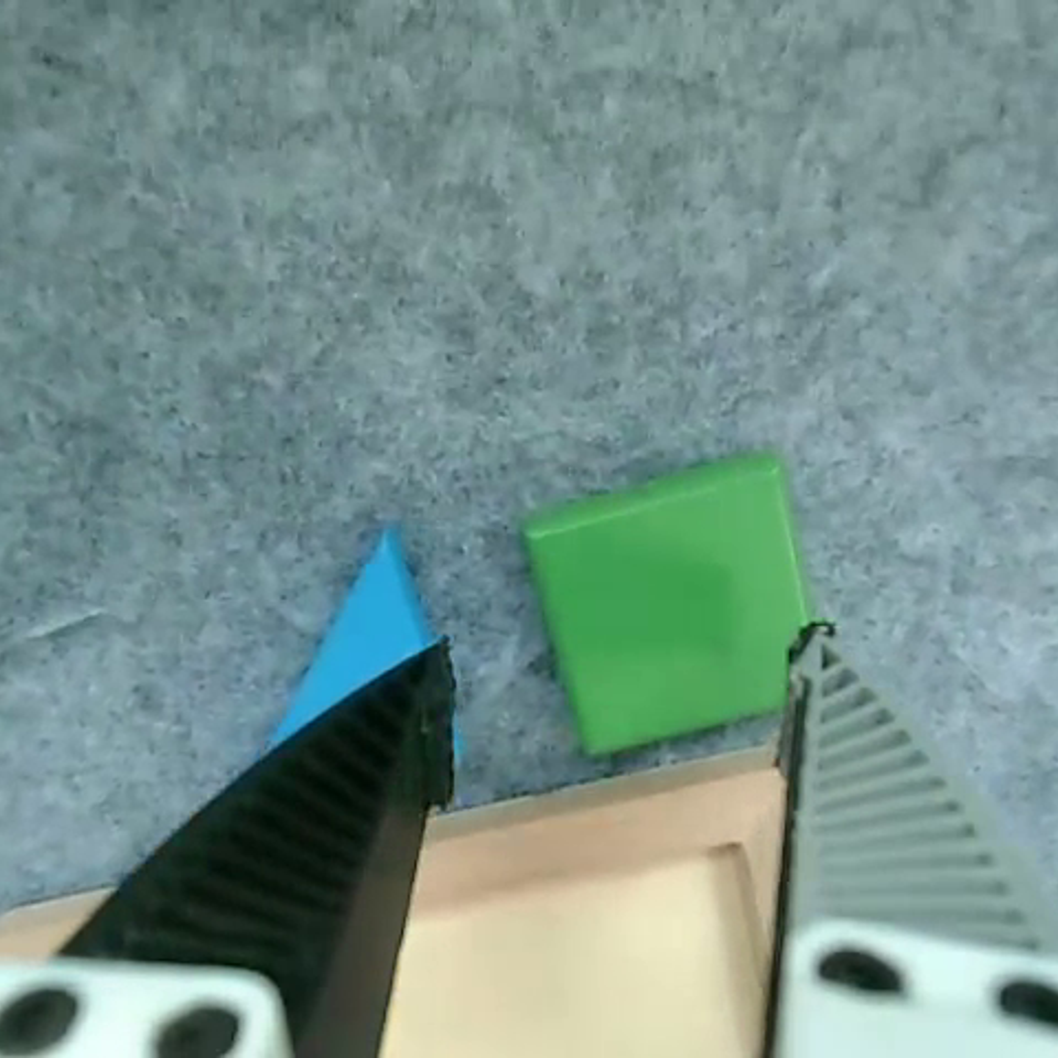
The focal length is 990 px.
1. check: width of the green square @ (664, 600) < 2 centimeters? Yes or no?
No.
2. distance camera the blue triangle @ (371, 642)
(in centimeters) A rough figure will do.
Approx. 14 centimeters.
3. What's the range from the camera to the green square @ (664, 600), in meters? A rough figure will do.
Approx. 0.13 meters.
